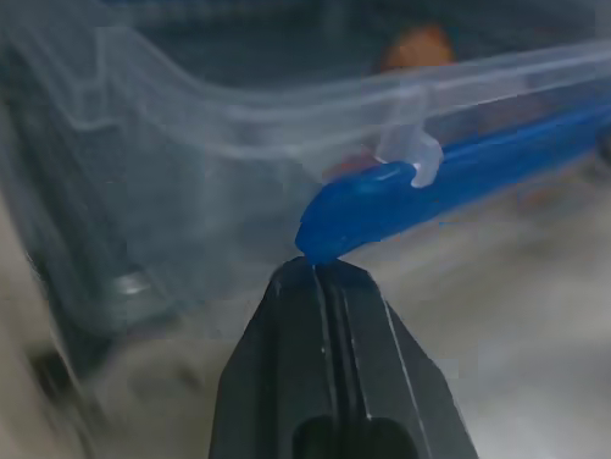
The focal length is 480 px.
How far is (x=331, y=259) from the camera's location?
8.8 centimetres

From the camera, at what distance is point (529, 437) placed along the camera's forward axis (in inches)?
6.12

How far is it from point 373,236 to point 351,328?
1.04 inches

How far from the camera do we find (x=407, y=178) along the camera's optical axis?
8.9 centimetres

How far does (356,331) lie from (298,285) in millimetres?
14

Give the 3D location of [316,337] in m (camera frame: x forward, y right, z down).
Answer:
(0.068, 0.001, 0.015)

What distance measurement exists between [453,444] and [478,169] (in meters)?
0.06

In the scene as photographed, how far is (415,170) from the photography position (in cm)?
9.0

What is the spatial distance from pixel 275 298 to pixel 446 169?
0.140 feet

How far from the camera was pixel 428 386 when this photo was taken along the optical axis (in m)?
0.06

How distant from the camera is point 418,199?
93 mm

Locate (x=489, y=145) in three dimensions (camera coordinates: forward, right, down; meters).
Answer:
(0.099, 0.037, -0.017)

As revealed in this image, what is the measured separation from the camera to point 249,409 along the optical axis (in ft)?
0.20

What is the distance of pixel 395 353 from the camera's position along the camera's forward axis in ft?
0.22

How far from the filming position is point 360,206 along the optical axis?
0.09 m

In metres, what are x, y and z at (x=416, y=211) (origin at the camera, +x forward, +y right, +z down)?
(0.094, 0.021, -0.003)
